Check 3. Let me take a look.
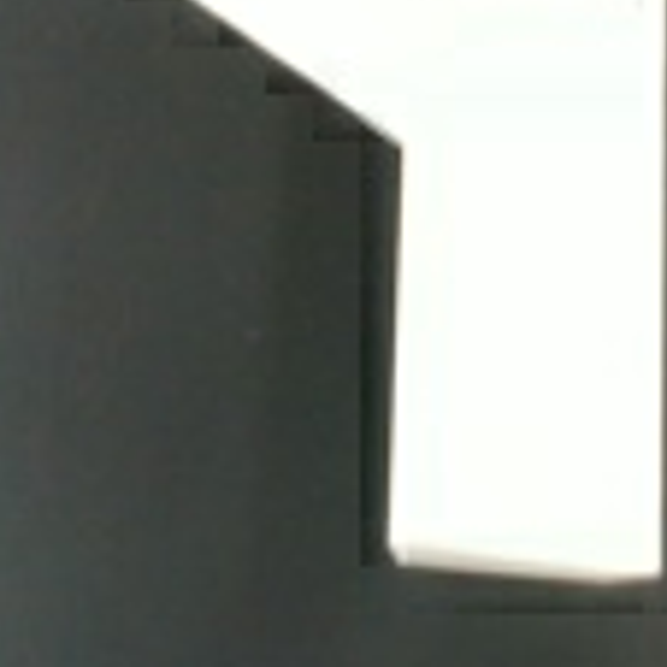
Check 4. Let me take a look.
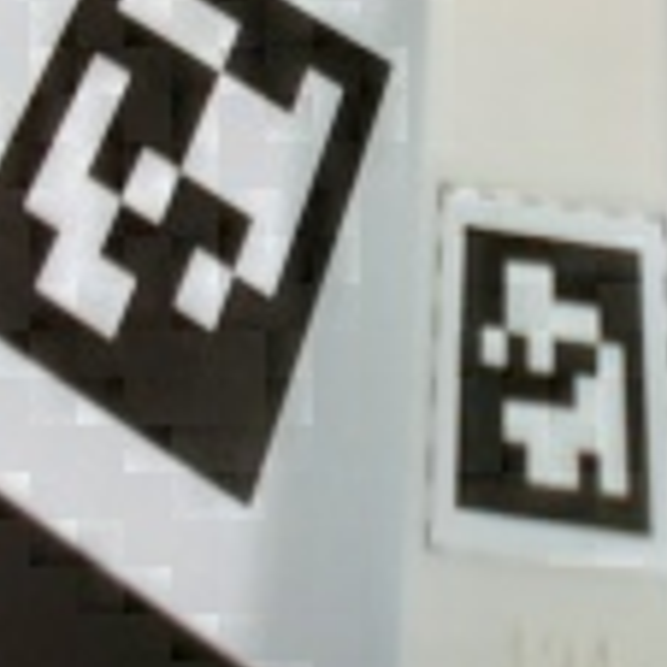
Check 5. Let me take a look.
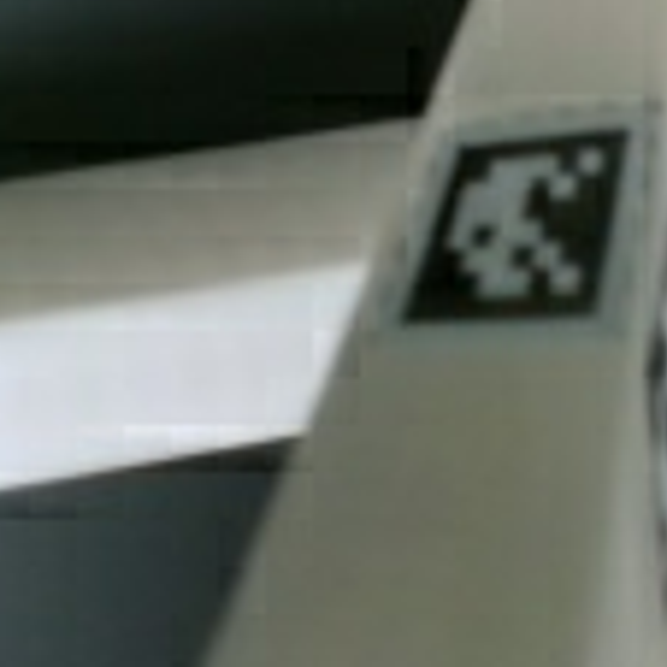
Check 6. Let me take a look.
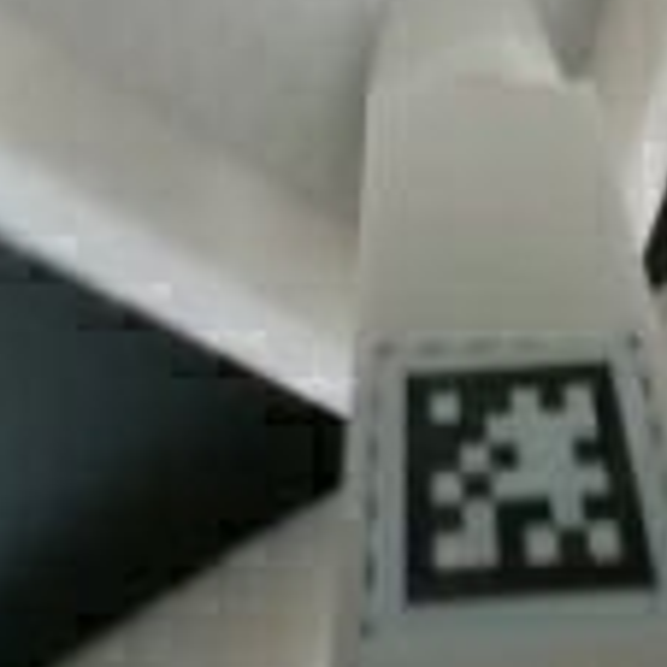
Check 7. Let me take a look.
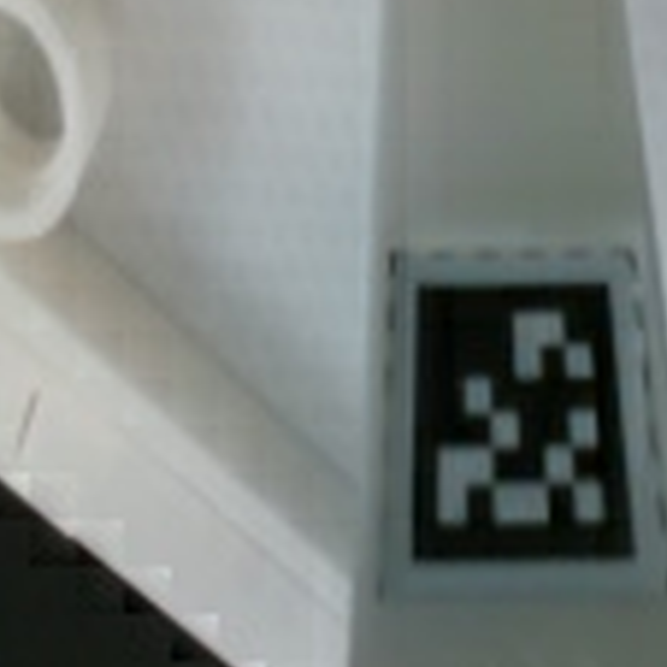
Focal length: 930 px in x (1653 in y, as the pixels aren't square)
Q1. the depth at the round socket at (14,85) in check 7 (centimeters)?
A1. Maybe 22.8 cm.

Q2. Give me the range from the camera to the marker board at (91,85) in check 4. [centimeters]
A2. The depth is 14.9 cm.

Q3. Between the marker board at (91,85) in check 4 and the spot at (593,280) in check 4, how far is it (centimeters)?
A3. Somewhere around 8.4 cm.

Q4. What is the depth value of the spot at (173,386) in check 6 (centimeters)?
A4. The spot at (173,386) in check 6 sits about 18.0 cm away.

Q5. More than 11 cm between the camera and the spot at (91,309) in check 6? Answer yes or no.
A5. Yes

